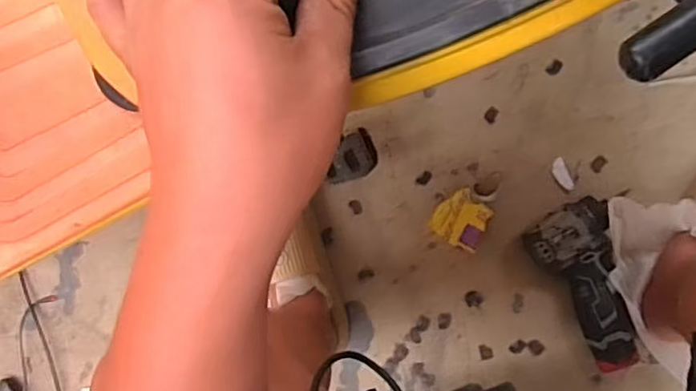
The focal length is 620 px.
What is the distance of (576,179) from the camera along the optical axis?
2.696 feet

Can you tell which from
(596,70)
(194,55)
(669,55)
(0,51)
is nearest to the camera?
(194,55)

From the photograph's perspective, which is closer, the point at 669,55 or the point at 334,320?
the point at 669,55

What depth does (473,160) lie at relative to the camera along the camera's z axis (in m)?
0.847

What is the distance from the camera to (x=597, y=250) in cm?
77.5

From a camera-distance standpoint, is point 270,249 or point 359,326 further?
point 359,326

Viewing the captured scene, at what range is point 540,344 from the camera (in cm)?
82.7

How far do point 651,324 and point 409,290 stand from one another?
0.306m

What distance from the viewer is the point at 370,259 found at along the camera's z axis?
2.833ft

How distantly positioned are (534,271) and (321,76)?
0.671m

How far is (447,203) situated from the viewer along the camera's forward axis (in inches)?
33.18

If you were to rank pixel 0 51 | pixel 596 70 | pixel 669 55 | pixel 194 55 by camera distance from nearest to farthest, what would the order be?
pixel 194 55, pixel 669 55, pixel 0 51, pixel 596 70

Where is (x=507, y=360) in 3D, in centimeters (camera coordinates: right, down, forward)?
(21.4, 22.2, 83.4)

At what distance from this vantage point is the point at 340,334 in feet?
2.760

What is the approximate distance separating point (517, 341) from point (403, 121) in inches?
13.13

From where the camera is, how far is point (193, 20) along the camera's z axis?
0.673ft

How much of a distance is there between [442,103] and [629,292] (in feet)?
1.141

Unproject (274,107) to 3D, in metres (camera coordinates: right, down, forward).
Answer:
(-0.025, -0.030, 0.210)

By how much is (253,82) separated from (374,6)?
0.084 metres

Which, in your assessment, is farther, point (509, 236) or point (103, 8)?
point (509, 236)

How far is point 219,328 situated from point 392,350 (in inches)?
25.95

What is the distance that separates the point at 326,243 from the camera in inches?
34.03

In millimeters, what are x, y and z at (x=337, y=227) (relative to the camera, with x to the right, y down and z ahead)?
(-15, 45, 865)
